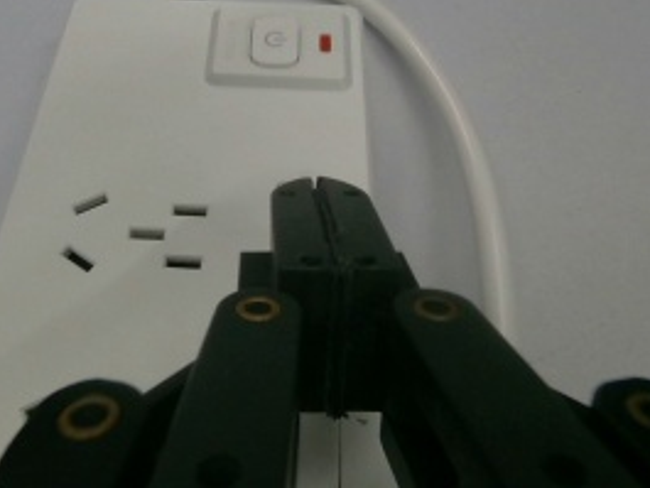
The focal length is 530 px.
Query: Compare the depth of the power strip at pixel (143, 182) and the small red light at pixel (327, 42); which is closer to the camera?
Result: The power strip
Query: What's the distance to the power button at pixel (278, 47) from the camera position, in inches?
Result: Approximately 5.7 in
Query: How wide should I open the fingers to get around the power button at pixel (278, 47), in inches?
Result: Approximately 0.5 in
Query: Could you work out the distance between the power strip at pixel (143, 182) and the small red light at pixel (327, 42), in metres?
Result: Approximately 0.064 m
